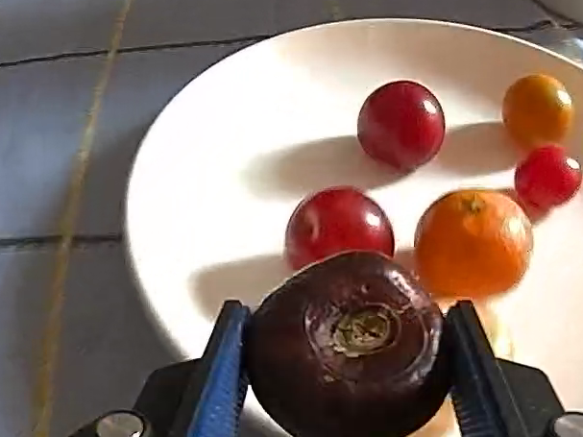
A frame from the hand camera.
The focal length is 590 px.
For the dark purple fruit at pixel 346,362 versus the small tomatoes in the camera frame, the vertical direction is down.
With the small tomatoes as reference, camera depth of the dark purple fruit at pixel 346,362: closer.
to get centred horizontally in the frame, the small tomatoes needs to go left.
